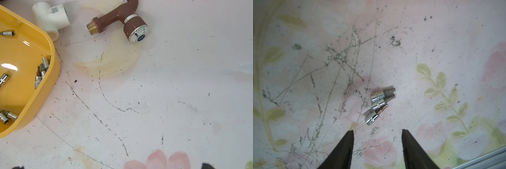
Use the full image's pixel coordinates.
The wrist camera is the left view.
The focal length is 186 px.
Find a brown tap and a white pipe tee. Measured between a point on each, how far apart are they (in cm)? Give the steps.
Brown tap: at (121, 18), depth ≈ 32.6 cm
White pipe tee: at (51, 18), depth ≈ 31.7 cm
Gap in the image plane ≈ 12.1 cm
Depth gap = 32.6 - 31.7 = 0.9 cm
Straight-line distance = √(gap in the image plane² + depth gap²) = √(12.1² + 0.9²) = 12.1 cm
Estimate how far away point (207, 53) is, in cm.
32.1
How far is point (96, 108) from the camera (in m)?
0.308
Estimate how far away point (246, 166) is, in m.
0.274
